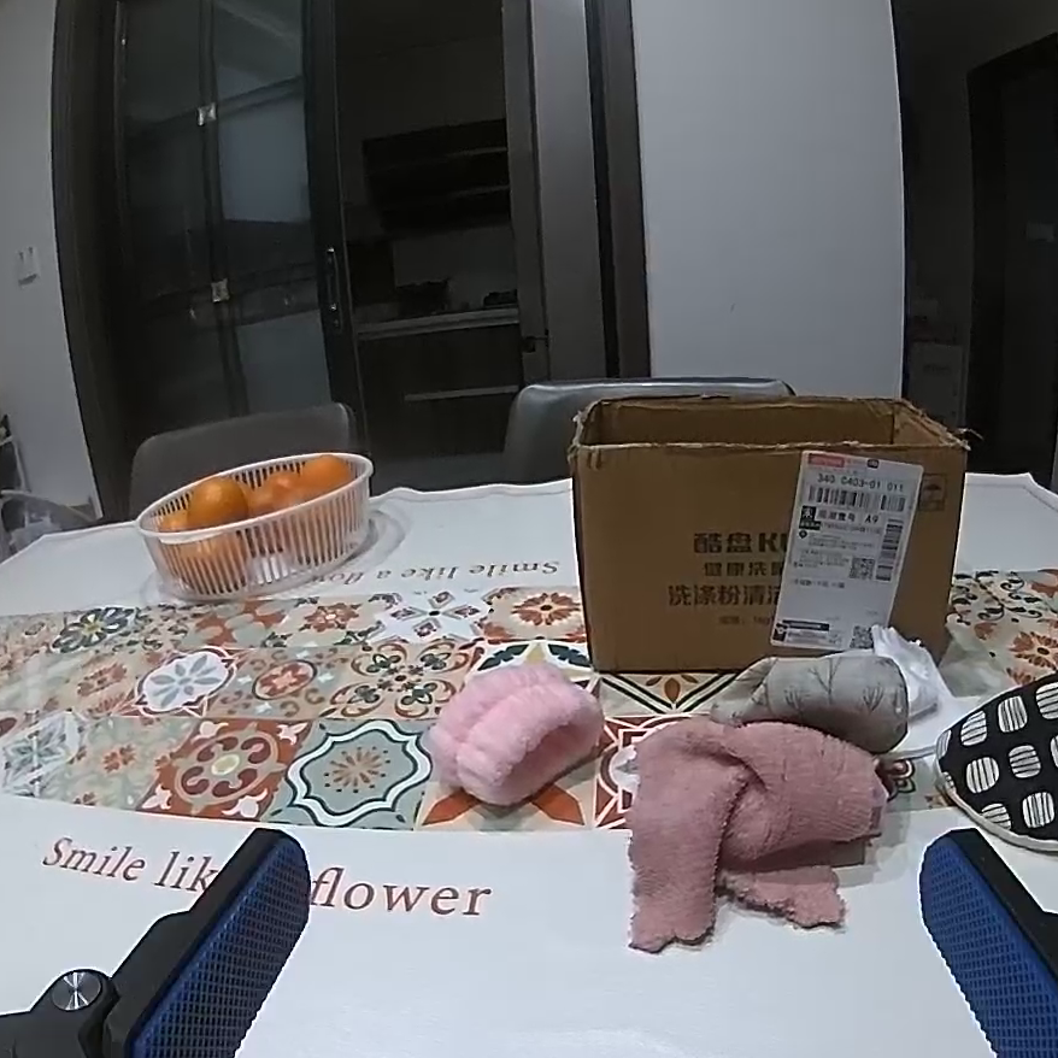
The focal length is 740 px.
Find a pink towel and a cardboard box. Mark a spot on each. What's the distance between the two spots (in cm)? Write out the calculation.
Pink towel: pixel (740, 813), depth ≈ 30.8 cm
Cardboard box: pixel (686, 487), depth ≈ 40.7 cm
Difference in the image plane ≈ 15.8 cm
Depth difference = 40.7 − 30.8 = 9.9 cm
Total distance = √(difference in the image plane² + depth difference²) = √(15.8² + 9.9²) = 18.6 cm
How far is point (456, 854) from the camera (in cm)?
33.6
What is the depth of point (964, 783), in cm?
32.9
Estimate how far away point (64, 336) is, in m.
1.484
